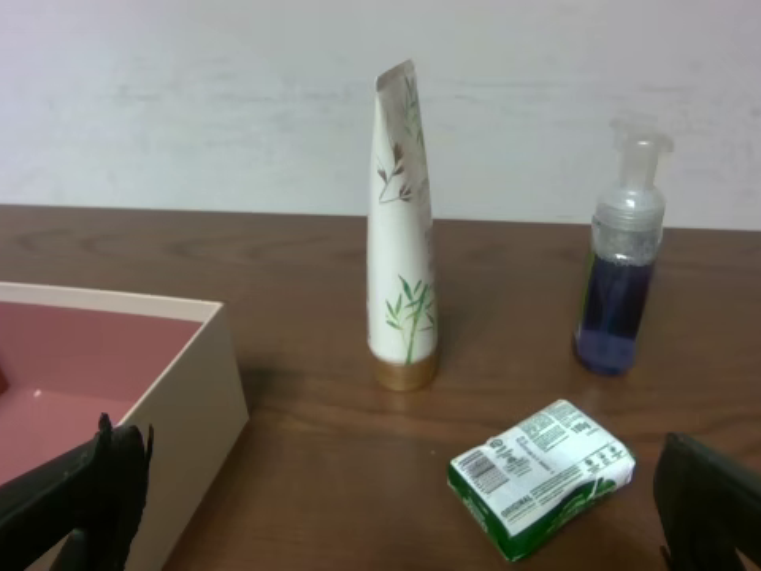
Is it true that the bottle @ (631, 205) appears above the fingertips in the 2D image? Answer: Yes.
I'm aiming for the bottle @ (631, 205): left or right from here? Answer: Right.
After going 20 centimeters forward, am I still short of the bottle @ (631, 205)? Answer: Yes.
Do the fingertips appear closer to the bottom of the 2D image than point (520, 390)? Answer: Yes.
